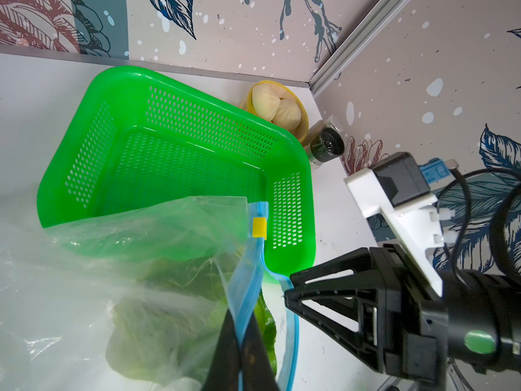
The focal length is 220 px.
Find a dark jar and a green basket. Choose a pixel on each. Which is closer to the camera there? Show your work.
Dark jar: at (327, 146), depth ≈ 43.8 cm
Green basket: at (114, 78), depth ≈ 31.3 cm
Comparison: 31.3 < 43.8
Answer: green basket
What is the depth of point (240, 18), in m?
0.499
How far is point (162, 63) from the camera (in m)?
0.514
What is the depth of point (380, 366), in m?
0.157
